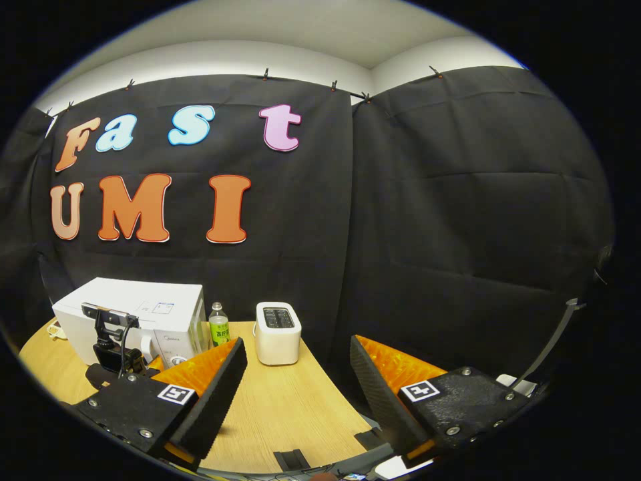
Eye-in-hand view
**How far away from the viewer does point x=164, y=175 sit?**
It's 25.6 in away.

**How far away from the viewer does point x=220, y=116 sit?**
It's 28.0 in away.

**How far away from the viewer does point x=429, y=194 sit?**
It's 29.6 in away.

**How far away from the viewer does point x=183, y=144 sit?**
It's 26.2 in away.

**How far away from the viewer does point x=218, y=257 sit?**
It's 32.2 in away.

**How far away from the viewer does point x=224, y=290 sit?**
It's 33.1 in away.

